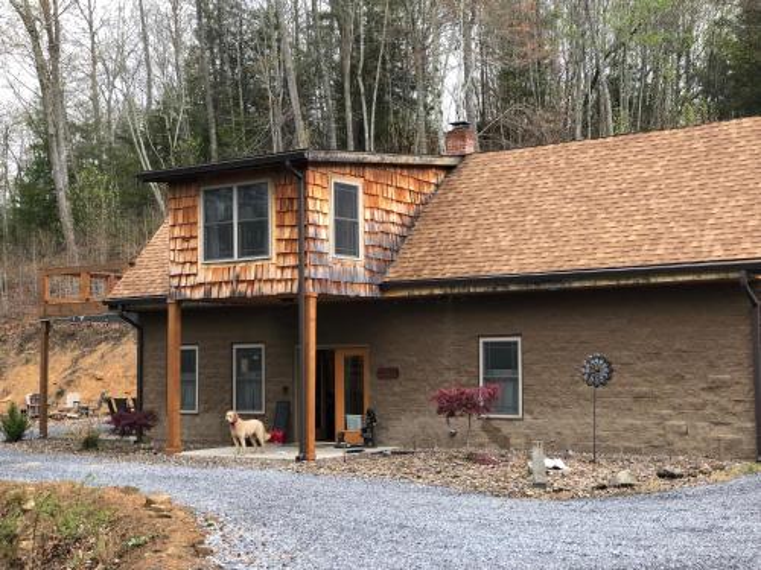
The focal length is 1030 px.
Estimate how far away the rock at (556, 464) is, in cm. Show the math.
Edge pixels: (544, 464), (568, 466)
True size ≈ 32.9 cm
Size in the image = √((568 − 544)² + (466 − 464)²) = 24 px
Distance = focal length × true size ÷ size in the image = 1030 × 32.9 ÷ 24 = 1412.0 cm
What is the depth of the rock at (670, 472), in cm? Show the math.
Edge pixels: (656, 471), (684, 474)
True size ≈ 37.7 cm
Size in the image = √((684 − 656)² + (474 − 471)²) = 28 px
Distance = focal length × true size ÷ size in the image = 1030 × 37.7 ÷ 28 = 1386.8 cm
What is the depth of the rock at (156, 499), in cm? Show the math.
Edge pixels: (145, 499), (171, 499)
True size ≈ 26.3 cm
Size in the image = 171 − 145 = 26 px
Distance = focal length × true size ÷ size in the image = 1030 × 26.3 ÷ 26 = 1041.9 cm
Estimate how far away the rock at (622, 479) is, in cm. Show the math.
Edge pixels: (608, 480), (636, 480)
True size ≈ 34.1 cm
Size in the image = 636 − 608 = 28 px
Distance = focal length × true size ÷ size in the image = 1030 × 34.1 ÷ 28 = 1254.4 cm
